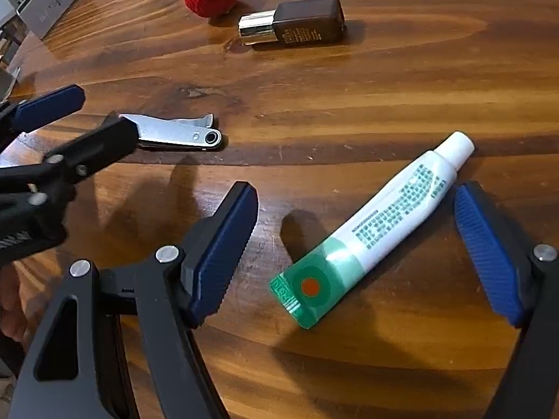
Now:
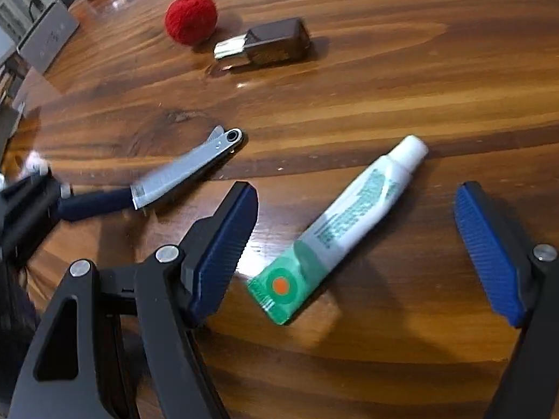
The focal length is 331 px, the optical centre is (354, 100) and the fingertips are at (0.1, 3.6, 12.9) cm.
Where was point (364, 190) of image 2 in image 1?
[408, 187]
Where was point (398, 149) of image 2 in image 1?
[445, 145]
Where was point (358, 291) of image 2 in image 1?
[387, 294]
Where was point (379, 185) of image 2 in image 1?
[426, 182]
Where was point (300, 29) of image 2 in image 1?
[337, 10]
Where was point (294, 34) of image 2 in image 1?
[330, 14]
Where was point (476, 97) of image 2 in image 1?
[517, 98]
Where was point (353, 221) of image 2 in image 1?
[397, 220]
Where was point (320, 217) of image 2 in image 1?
[359, 212]
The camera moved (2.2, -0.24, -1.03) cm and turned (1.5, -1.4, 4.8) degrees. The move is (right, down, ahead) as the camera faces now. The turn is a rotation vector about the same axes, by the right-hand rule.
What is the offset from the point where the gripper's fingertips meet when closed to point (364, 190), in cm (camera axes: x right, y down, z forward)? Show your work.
Same point in image 1: (408, 187)
Lens distortion: small
With the camera's turn undone = (408, 187) rotated by (-1.5, 1.4, -4.8) degrees = (424, 192)
Shift in x = 424 − 364 = 60 px
Pixels from centre = 424 − 354 = 70 px
Depth = (focal length × move right − pixels from centre × move ahead) / shift = (331 × 2.2 − 70 × (-1.03)) / 60 = (728.2 − (-72.1)) / 60 = 800.3 / 60 = 13.3 cm
Right of the camera = (x − centre x) × depth / focal length = (364 − 354) × 13.3 / 331 = 0.4 cm
Down from the camera = (y − centre y) × depth / focal length = (190 − 100) × 13.3 / 331 = 3.6 cm
From the fingertips = (right, down, depth) − fingertips = (0.4, 3.6, 13.3) − (0.1, 3.6, 12.9) = (0.3, 0.0, 0.4) cm
Between the fingers? yes
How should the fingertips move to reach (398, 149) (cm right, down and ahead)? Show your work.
Same point in image 1: (445, 145)
Lens distortion: small
With the camera's turn undone = (445, 145) rotated by (-1.5, 1.4, -4.8) degrees = (458, 146)
Shift in x = 458 − 398 = 60 px
Pixels from centre = 458 − 354 = 104 px
Depth = (focal length × move right − pixels from centre × move ahead) / shift = (331 × 2.2 − 104 × (-1.03)) / 60 = (728.2 − (-107.12)) / 60 = 835.32 / 60 = 13.9 cm
Right of the camera = (x − centre x) × depth / focal length = (398 − 354) × 13.9 / 331 = 1.8 cm
Down from the camera = (y − centre y) × depth / focal length = (149 − 100) × 13.9 / 331 = 2.1 cm
From the fingertips = (right, down, depth) − fingertips = (1.8, 2.1, 13.9) − (0.1, 3.6, 12.9) = (1.7, -1.5, 1.0) cm
Between the fingers? maybe
